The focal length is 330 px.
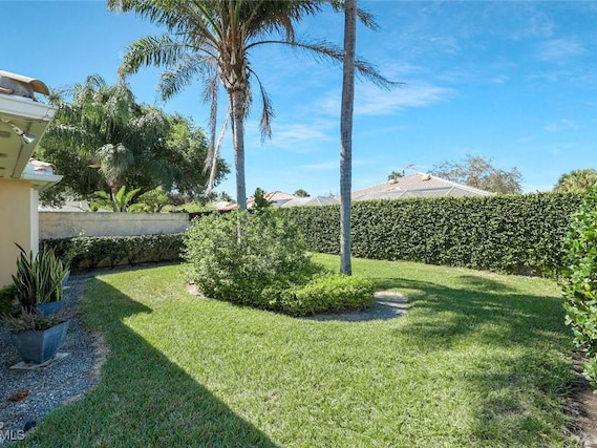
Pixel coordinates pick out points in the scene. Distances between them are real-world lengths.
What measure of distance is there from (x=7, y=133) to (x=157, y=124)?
65.9 ft

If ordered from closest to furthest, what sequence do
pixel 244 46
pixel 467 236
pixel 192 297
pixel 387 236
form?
1. pixel 192 297
2. pixel 244 46
3. pixel 467 236
4. pixel 387 236

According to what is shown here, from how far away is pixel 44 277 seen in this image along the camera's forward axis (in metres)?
6.28

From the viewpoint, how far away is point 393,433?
3.35 m

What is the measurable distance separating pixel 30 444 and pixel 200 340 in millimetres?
2764

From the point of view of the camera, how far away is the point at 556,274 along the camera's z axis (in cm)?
1182

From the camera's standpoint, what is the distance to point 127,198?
18.7 metres

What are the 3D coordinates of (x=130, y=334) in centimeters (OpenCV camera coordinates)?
(-300, 197, 590)

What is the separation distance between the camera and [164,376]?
439 centimetres

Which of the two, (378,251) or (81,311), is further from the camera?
(378,251)

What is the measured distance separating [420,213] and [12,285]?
14.3 metres

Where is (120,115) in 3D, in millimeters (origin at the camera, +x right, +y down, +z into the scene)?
(-10925, -6609, 20182)

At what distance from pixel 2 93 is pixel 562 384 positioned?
23.2ft

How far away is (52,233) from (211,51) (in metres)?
9.43

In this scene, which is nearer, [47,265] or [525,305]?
[47,265]

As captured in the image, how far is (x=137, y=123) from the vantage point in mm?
22295

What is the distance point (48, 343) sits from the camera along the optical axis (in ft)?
15.7

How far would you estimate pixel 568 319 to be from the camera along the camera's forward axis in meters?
4.64

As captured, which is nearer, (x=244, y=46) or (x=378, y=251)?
(x=244, y=46)

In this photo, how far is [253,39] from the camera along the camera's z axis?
35.7 feet

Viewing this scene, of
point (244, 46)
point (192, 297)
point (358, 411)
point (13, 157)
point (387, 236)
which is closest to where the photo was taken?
point (358, 411)

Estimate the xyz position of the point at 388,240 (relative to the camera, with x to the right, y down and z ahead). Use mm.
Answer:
(4367, 821, 16373)

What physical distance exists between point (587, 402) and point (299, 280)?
5.47 metres
